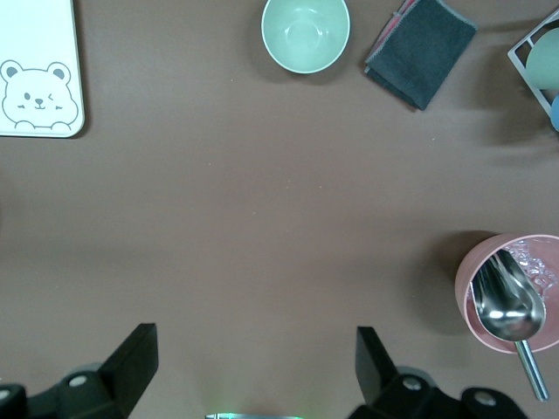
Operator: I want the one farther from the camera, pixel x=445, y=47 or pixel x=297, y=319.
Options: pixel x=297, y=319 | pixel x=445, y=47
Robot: pixel x=297, y=319
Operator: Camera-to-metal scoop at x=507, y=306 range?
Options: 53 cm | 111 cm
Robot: 53 cm
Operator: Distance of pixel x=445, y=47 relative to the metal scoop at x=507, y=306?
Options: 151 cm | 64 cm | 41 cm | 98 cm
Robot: 41 cm
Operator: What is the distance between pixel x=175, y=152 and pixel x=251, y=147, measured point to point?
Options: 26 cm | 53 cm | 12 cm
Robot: 12 cm
